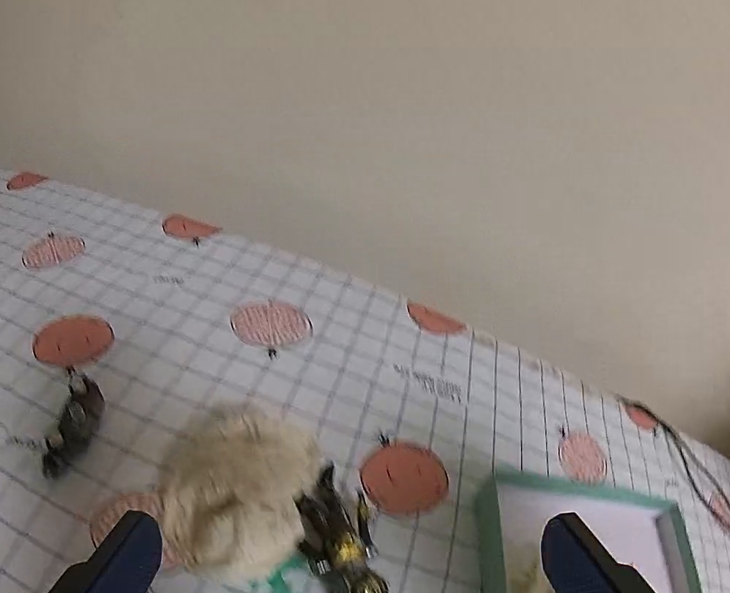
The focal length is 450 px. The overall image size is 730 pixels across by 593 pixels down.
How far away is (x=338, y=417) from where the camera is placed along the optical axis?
33.9cm

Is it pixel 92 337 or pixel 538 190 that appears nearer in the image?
pixel 92 337

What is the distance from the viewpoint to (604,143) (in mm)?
405

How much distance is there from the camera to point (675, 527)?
0.316 metres

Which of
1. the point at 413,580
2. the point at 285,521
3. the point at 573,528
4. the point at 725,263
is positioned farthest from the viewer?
the point at 725,263

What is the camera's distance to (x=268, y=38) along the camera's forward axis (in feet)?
1.421

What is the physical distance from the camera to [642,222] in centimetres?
43.1

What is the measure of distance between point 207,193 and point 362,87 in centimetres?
22.8

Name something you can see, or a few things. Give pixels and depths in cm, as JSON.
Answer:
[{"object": "crumpled cream cloth", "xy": [234, 496], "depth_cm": 22.0}, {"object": "green-rimmed white tray", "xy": [492, 580], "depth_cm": 24.3}, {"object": "small black toy car", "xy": [76, 423], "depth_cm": 23.3}]

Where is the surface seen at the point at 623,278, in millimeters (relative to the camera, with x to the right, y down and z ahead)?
(302, -34, 469)

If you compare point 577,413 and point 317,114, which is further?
point 317,114

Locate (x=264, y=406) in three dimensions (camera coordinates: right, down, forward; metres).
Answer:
(-0.076, 0.081, 0.325)

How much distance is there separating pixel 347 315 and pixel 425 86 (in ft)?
0.822

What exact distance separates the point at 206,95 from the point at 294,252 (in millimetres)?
227

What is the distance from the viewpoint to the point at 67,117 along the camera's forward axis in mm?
520

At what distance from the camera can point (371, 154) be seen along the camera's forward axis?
1.562 feet

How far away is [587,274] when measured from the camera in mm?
480

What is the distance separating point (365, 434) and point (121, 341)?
0.214m
